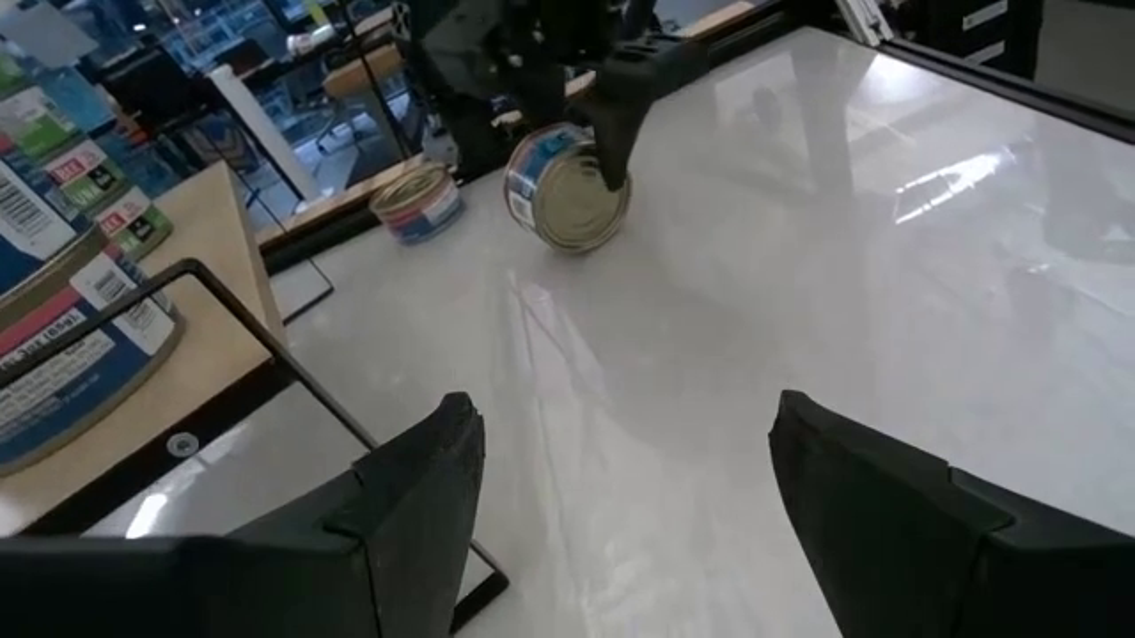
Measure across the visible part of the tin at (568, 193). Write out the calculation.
True size ≈ 9.1 cm
Edge pixels: (520, 145), (610, 235)
Apparent size = √((610 - 520)² + (235 - 145)²) = 127 px
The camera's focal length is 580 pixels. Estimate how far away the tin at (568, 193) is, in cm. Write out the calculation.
Depth = focal length · true size / apparent size = 580 · 9.1 / 127 = 41.6 cm
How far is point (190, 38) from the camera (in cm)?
350.4
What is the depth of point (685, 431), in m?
0.276
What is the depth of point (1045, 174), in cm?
30.7
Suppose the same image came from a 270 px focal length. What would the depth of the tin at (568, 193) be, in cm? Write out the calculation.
Depth = focal length · true size / apparent size = 270 · 9.1 / 127 = 19.3 cm
